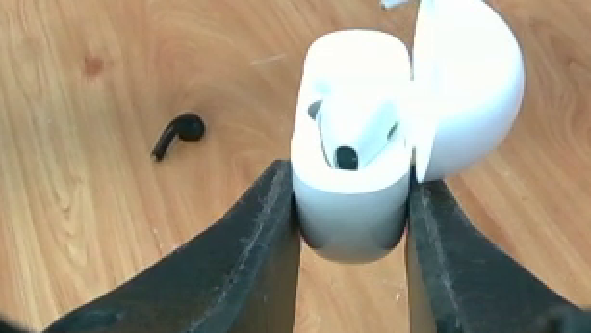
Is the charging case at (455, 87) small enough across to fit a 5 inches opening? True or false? true
